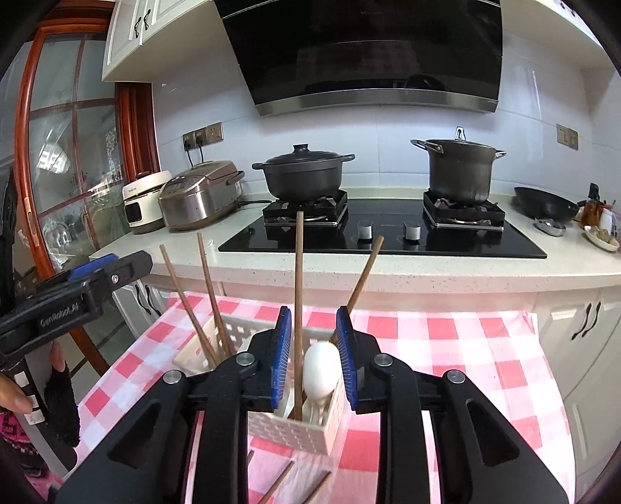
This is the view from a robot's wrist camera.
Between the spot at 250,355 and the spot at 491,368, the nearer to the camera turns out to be the spot at 250,355.
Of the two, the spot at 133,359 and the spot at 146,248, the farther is the spot at 146,248.
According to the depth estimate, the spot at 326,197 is 648 mm from the camera.
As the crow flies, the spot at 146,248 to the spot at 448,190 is 937 mm.
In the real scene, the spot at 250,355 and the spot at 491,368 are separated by 383 mm, point to point.
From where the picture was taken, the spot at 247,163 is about 989 mm away.
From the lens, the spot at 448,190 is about 528 mm away.
